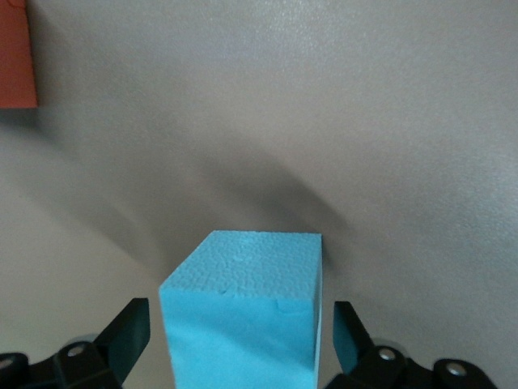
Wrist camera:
**in gripper frame, up/down to the light blue block in inches?**
Up: 1.2 in.

**Camera distance of the light blue block in inches?**
About 4.4 in.

